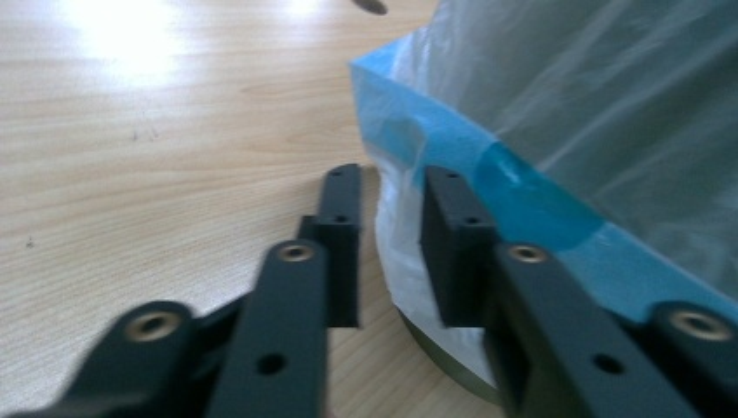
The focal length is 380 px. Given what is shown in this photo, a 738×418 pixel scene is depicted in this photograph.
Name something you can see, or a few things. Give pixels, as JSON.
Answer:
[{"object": "blue hem", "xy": [521, 201]}]

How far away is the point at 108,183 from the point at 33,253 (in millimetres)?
47

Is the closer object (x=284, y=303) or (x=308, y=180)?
(x=284, y=303)

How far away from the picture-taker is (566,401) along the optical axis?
0.05m

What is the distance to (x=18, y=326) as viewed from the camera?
148mm

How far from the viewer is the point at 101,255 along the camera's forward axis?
0.572ft

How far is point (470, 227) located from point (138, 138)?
0.21m

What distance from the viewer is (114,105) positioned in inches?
8.96

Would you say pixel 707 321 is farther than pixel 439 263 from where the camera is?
No

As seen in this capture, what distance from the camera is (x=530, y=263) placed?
0.236 ft

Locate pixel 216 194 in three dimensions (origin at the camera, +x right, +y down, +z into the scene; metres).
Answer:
(-0.087, -0.009, 0.217)

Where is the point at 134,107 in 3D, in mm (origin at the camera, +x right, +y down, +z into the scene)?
(-145, -63, 232)

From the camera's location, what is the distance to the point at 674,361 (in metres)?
0.06

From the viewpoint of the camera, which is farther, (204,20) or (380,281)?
(204,20)

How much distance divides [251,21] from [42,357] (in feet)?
0.98

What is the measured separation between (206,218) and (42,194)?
0.07 metres

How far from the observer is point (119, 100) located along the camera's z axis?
23.1 cm

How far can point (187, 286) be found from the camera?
181 millimetres
